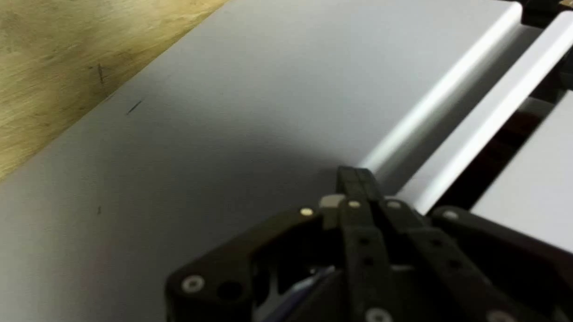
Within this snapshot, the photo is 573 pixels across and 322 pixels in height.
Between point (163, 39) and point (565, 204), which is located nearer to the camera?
point (565, 204)

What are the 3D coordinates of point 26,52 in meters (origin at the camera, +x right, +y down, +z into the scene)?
(-0.252, -0.106, 0.333)

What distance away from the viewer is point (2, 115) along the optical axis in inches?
13.50

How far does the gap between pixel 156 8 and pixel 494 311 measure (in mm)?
421

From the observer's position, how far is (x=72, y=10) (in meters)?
0.34

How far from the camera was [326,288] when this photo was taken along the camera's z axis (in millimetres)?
85

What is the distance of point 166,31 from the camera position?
0.40 m

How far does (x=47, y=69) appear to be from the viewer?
351mm

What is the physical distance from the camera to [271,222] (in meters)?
0.11

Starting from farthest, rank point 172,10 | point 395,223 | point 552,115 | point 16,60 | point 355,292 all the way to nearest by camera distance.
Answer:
point 172,10 → point 16,60 → point 552,115 → point 395,223 → point 355,292

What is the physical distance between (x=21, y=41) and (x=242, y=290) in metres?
0.37

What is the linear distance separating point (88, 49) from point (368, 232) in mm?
382

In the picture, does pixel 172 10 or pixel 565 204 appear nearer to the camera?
pixel 565 204

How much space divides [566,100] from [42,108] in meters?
0.46

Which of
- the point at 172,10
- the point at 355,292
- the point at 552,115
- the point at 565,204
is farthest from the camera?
the point at 172,10

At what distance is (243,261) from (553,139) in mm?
211

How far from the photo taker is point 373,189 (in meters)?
0.14

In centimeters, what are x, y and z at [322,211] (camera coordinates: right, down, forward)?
(1.3, 1.8, 12.3)

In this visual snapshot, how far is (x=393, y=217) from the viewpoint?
11.5 centimetres

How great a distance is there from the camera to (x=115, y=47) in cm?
38.1

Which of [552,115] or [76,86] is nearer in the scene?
[552,115]

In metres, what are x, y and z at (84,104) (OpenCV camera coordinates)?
(-0.227, -0.064, 0.386)

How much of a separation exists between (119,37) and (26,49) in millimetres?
86
